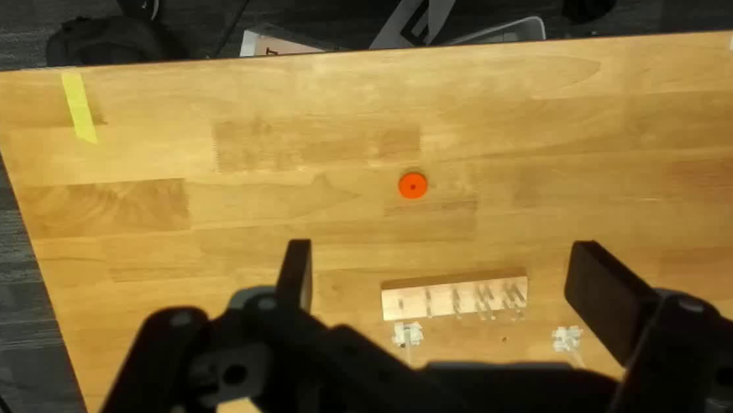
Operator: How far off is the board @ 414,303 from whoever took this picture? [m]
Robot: About 0.72 m
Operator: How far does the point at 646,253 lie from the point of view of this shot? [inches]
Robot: About 28 in
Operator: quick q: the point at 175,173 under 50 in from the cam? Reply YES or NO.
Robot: YES
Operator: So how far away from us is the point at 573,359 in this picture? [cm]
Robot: About 78 cm
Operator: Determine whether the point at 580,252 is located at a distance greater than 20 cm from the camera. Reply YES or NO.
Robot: NO
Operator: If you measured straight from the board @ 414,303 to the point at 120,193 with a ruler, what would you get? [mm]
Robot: About 445 mm
